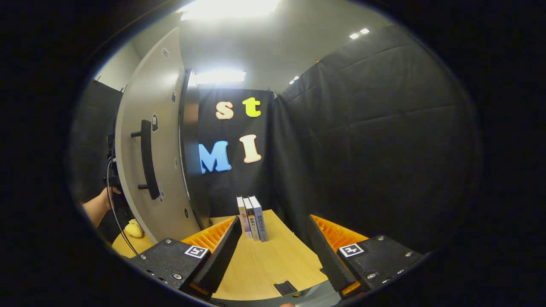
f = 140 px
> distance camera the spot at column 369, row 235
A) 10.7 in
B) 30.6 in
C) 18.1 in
C
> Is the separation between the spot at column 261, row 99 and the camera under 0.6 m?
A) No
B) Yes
A
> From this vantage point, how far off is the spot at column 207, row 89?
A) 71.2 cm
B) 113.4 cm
B
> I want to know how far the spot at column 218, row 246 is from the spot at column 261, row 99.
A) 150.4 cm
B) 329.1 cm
A
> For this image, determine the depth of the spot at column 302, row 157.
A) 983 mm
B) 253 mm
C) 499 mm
A
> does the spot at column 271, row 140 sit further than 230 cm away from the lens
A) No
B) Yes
A
